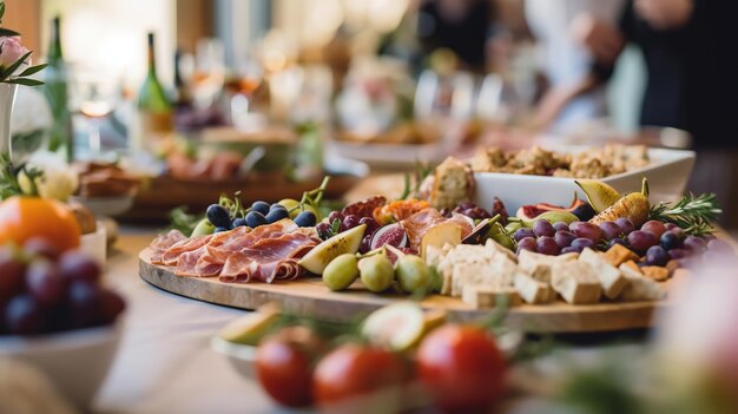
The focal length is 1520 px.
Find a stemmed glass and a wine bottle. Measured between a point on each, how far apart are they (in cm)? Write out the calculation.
Stemmed glass: pixel (96, 106), depth ≈ 312.3 cm
Wine bottle: pixel (58, 94), depth ≈ 312.5 cm
Difference across the image ≈ 8.2 cm
Depth difference = 312.5 - 312.3 = 0.2 cm
Straight-line distance = √(difference across the image² + depth difference²) = √(8.2² + 0.2²) = 8.2 cm
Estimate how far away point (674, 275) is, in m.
2.120
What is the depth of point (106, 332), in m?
1.734
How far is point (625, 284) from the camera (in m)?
2.062
